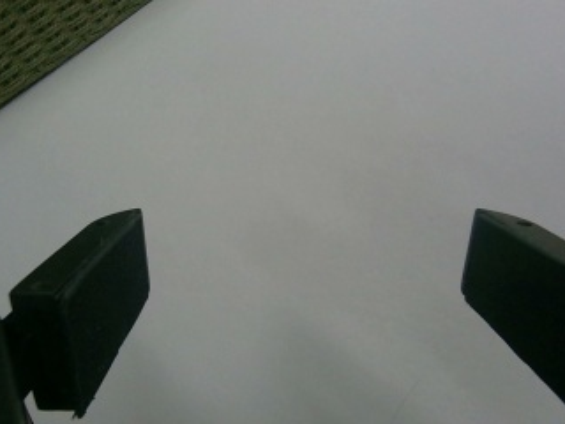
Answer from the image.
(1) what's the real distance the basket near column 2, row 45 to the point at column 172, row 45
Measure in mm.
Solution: 148 mm
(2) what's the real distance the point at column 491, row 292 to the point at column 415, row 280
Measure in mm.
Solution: 112 mm
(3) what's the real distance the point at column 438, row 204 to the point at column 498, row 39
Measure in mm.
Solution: 147 mm
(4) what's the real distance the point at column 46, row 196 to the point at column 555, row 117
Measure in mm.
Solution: 346 mm
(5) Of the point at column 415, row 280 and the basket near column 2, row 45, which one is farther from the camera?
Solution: the basket near column 2, row 45
